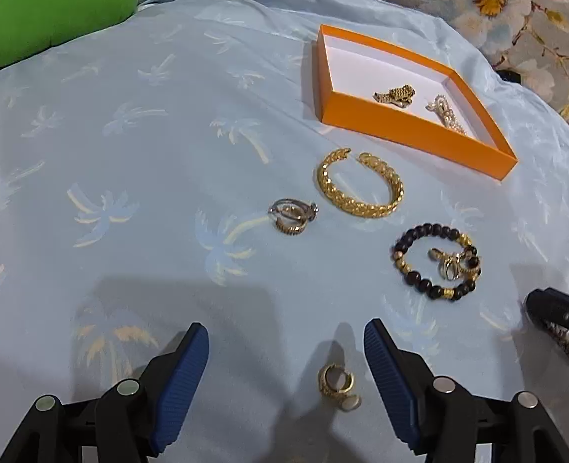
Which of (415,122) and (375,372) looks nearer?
(375,372)

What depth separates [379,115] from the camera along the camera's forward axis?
0.225 meters

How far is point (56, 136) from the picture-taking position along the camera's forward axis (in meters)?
0.176

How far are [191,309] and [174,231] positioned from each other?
4.4 centimetres

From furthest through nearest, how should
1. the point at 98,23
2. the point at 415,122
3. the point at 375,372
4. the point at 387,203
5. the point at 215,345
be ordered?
the point at 98,23, the point at 415,122, the point at 387,203, the point at 215,345, the point at 375,372

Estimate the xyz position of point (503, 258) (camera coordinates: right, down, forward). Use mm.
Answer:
(168, 19, 192)

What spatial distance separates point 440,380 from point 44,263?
179mm

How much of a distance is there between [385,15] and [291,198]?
16.35 inches

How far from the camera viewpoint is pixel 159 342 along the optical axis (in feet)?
0.383

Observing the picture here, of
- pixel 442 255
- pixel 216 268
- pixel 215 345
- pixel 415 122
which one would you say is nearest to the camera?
pixel 215 345

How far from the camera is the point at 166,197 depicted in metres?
0.163

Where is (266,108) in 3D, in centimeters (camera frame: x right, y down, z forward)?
(-1.4, -10.0, 23.4)

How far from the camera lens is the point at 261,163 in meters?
0.193

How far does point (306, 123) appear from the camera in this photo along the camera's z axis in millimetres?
232

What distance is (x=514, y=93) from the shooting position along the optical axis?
1.295ft

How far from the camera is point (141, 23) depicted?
30.4 centimetres

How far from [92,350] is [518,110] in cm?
62.1

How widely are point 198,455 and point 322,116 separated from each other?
23.6 centimetres

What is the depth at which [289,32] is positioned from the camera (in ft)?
1.168

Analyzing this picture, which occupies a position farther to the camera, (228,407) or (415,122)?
(415,122)

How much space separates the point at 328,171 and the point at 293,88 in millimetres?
114

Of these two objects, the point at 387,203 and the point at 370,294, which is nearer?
the point at 370,294

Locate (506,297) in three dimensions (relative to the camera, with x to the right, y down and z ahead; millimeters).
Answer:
(156, 45, 170)
